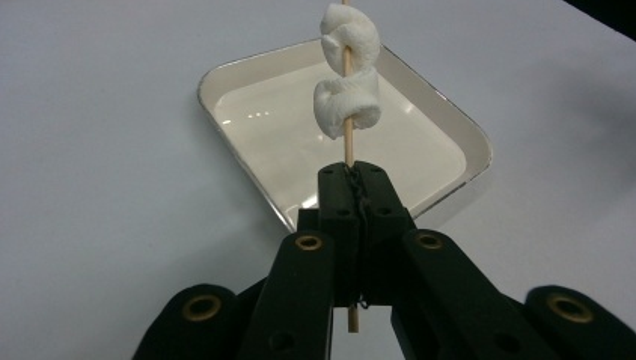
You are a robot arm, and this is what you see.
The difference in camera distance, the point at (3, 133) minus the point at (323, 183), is 8.6 centimeters.
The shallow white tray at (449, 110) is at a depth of 22.9 centimeters.
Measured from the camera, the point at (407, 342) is 7.0 centimeters away.
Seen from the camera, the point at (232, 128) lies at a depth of 20.7 centimeters.
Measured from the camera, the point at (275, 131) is 21.2 centimeters away.
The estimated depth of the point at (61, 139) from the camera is 18.7 centimeters.
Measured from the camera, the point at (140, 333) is 13.9 centimeters away.
